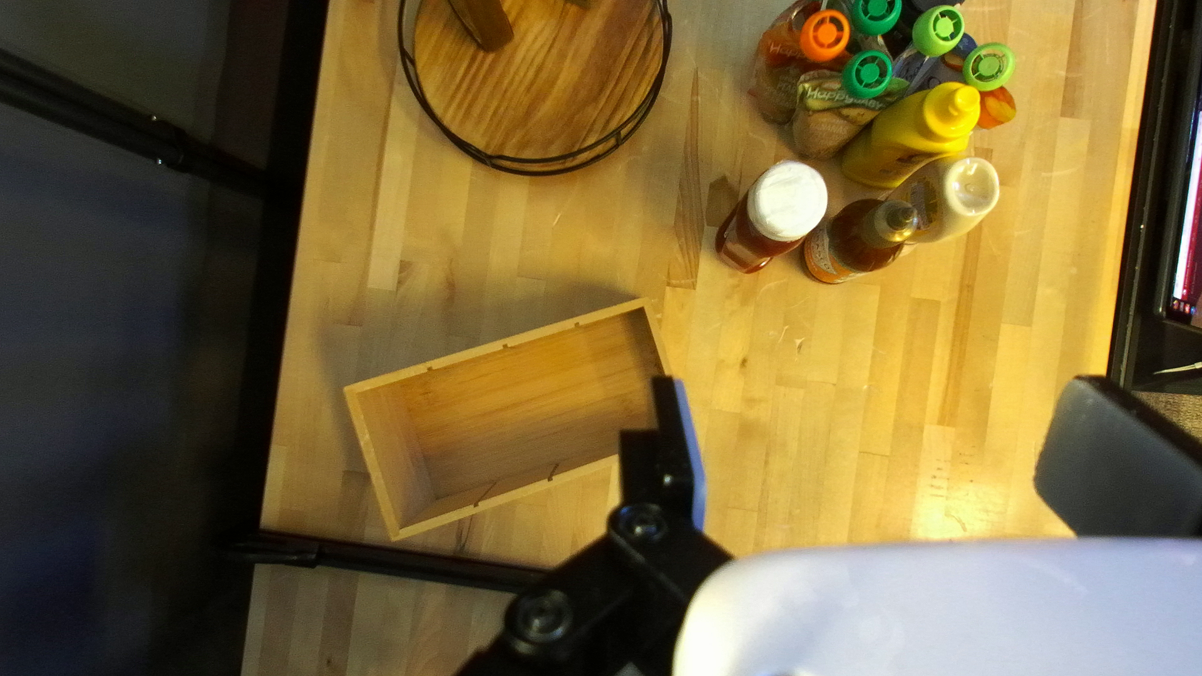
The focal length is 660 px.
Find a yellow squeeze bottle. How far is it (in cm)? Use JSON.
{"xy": [920, 130], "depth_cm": 48.7}
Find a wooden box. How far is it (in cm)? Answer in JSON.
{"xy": [490, 421], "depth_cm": 61.4}
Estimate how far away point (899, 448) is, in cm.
60.9
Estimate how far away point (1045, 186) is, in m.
0.605
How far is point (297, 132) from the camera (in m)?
0.819
